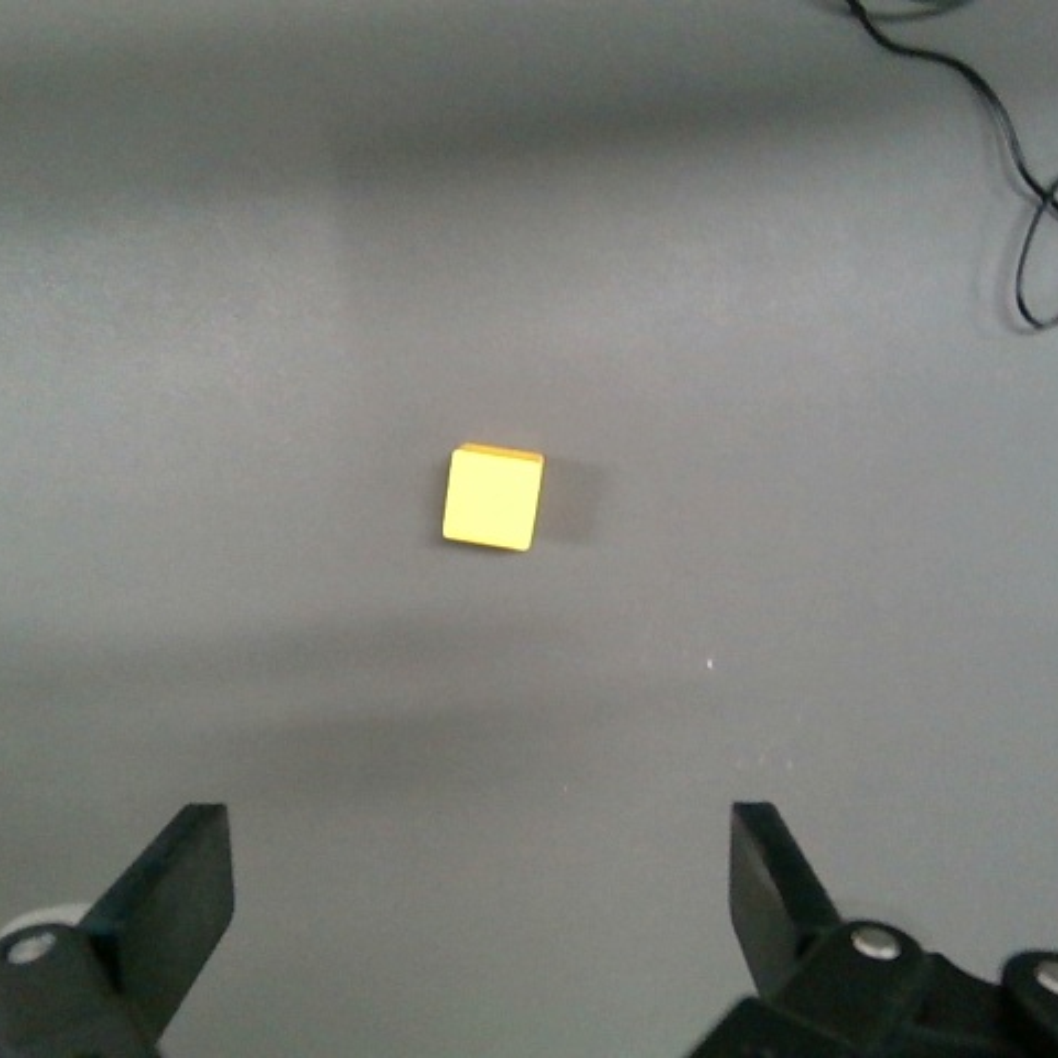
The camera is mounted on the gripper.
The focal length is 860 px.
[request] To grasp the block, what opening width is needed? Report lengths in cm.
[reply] About 5.4 centimetres
